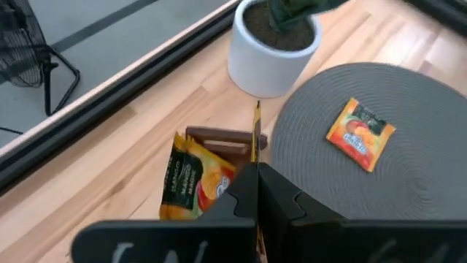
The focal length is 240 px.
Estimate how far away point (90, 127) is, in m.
0.240
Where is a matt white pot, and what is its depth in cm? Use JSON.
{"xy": [270, 54], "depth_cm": 23.1}
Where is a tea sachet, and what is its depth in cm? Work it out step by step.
Pixel: (359, 134)
Edge pixels: (337, 118), (382, 150)
Size in pixels = sqrt((382 - 337)^2 + (150 - 118)^2) = 55 px
Actual size: about 6.5 cm
Distance from the camera = focal length * actual size / size in pixels = 240 * 6.5 / 55 = 28.4 cm
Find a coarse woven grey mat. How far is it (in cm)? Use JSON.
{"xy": [408, 182], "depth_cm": 27.5}
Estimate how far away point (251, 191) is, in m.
0.075
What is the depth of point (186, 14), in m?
1.486
